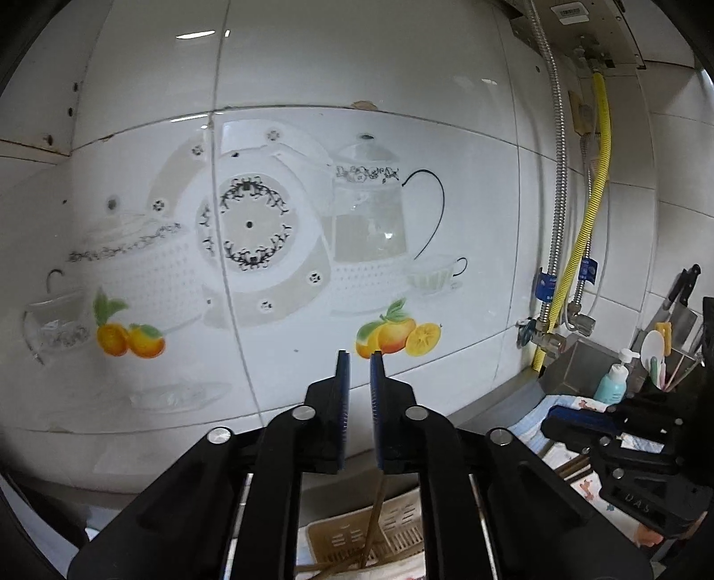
the spot at (470, 114) range from camera (cm) = 23.0
farther of the spot at (195, 164) and the spot at (411, 218) = spot at (411, 218)
the spot at (200, 218) z-depth (cm) = 16.2
depth of the spot at (516, 333) (cm) = 37.1
range to the spot at (261, 95) (cm) = 15.3
measured depth of the spot at (332, 350) (cm) = 23.7
the spot at (411, 218) → the spot at (200, 218) length (cm) = 17.1
